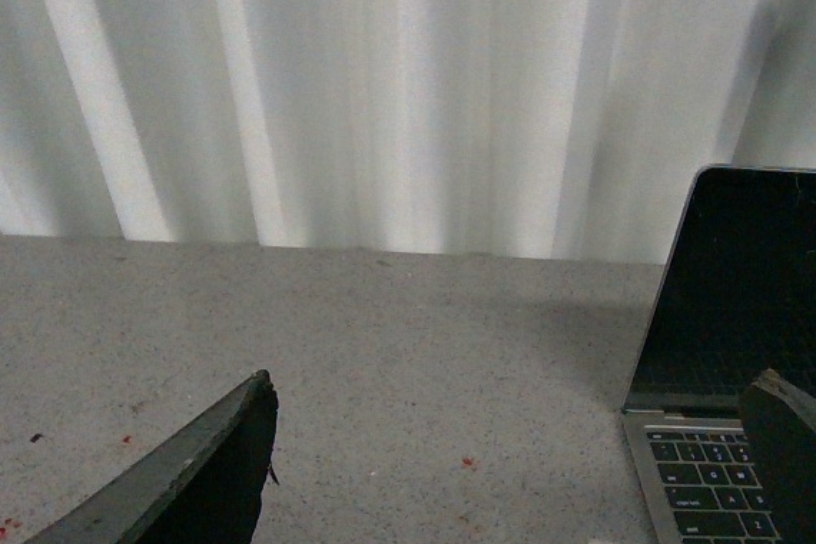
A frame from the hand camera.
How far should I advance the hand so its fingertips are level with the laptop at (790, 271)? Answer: 0.235 m
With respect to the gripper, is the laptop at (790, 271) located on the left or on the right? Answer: right
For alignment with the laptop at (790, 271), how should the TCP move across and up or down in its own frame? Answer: 0.204 m to the right, 0.111 m down
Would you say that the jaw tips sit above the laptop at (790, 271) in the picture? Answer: no
